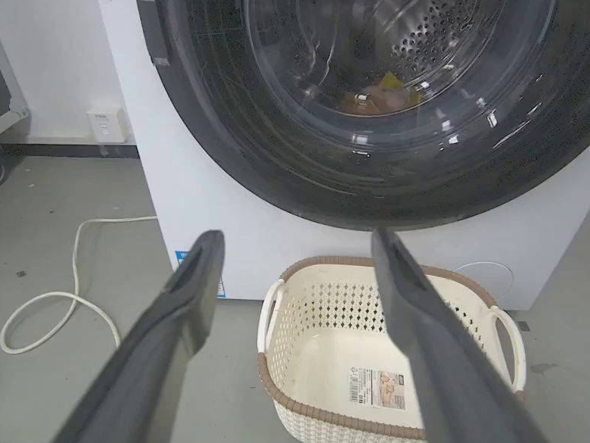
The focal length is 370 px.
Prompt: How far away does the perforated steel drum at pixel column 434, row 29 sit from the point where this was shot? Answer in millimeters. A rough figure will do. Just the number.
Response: 397

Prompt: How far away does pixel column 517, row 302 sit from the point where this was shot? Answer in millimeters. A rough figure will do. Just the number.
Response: 615

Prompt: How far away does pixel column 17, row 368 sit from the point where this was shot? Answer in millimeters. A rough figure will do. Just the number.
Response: 610

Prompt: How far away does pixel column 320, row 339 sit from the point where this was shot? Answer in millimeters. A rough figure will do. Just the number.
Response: 625

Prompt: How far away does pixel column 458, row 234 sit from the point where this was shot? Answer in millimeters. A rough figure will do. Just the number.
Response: 532

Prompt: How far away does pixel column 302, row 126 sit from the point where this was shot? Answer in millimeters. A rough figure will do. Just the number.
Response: 455

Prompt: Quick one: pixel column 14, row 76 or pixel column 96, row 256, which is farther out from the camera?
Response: pixel column 14, row 76

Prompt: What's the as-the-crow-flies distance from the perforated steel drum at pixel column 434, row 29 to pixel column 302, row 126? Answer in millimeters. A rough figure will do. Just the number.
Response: 182

